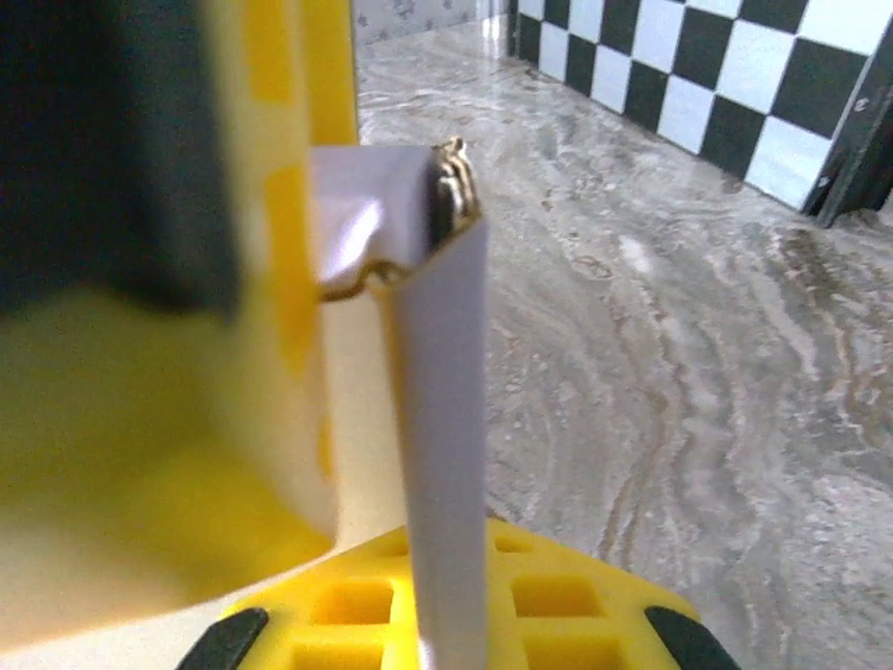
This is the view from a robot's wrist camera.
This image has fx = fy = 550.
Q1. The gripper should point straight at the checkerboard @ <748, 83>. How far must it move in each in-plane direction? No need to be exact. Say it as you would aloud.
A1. right seventeen centimetres; up seven centimetres

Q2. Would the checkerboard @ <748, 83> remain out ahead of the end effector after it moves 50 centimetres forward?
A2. no

